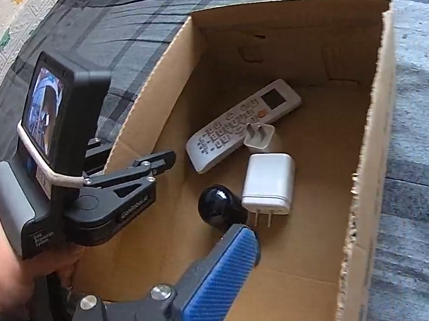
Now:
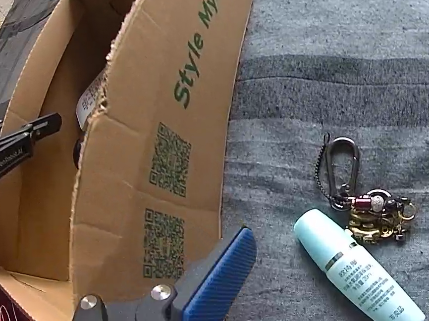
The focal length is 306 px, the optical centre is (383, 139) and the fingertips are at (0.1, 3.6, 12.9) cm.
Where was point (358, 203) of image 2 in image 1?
out of view
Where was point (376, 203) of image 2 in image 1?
out of view
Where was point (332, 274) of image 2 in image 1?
out of view
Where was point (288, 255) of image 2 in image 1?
out of view
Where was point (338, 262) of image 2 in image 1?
out of view
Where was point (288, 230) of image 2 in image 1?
[427, 309]
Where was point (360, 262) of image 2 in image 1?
out of view
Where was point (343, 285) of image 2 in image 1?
out of view
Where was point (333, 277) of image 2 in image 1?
out of view
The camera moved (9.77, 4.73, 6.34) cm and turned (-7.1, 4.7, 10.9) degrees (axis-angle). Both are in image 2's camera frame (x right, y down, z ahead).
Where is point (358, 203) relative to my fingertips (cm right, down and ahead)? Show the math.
Same point in image 1: out of view, so can't triangulate
Depth by eye: about 16.7 cm
Right of the camera = (x - centre x) * depth / focal length = (358 - 383) * 16.7 / 306 = -1.4 cm
Down from the camera = (y - centre y) * depth / focal length = (203 - 139) * 16.7 / 306 = 3.5 cm
Offset = (right, down, depth) - fingertips = (-1.4, 3.5, 16.7) - (0.1, 3.6, 12.9) = (-1.5, -0.1, 3.8) cm
Between the fingers? no
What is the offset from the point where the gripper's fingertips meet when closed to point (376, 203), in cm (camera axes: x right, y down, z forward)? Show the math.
Same point in image 1: out of view, so can't triangulate
Depth by eye: about 16.8 cm
Right of the camera = (x - centre x) * depth / focal length = (376 - 383) * 16.8 / 306 = -0.4 cm
Down from the camera = (y - centre y) * depth / focal length = (203 - 139) * 16.8 / 306 = 3.5 cm
Offset = (right, down, depth) - fingertips = (-0.4, 3.5, 16.8) - (0.1, 3.6, 12.9) = (-0.5, -0.1, 3.9) cm
Between the fingers? no
